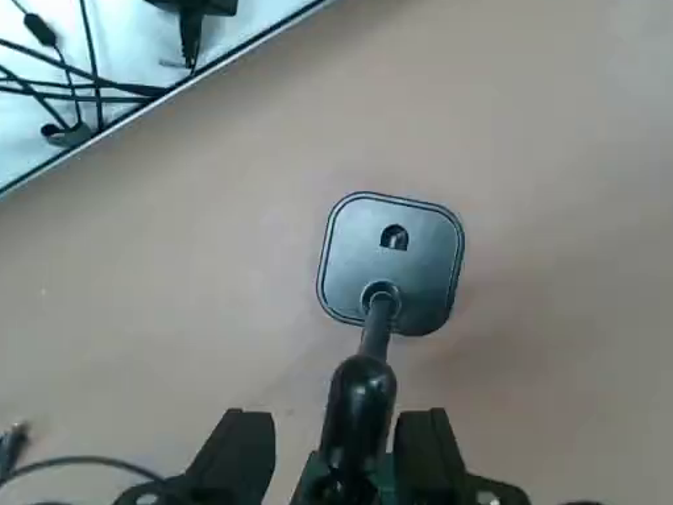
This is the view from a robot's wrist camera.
What is the depth value of the surface at x=44, y=169 in mm?
Answer: roughly 516 mm
Work out how far the surface at x=95, y=368 is from the camera's viewpoint. Report lengths in mm.
Answer: roughly 505 mm
Between the surface at x=609, y=98 and the surface at x=121, y=381, how far is it in mm?
Answer: roughly 533 mm
How far is the surface at x=188, y=34 from where the picture was taken in mm?
Answer: roughly 478 mm
Where along the depth axis is the surface at x=609, y=98, counting from the camera in mm?
Answer: roughly 455 mm
depth of the surface at x=121, y=381
Report lengths in mm.
Answer: roughly 502 mm
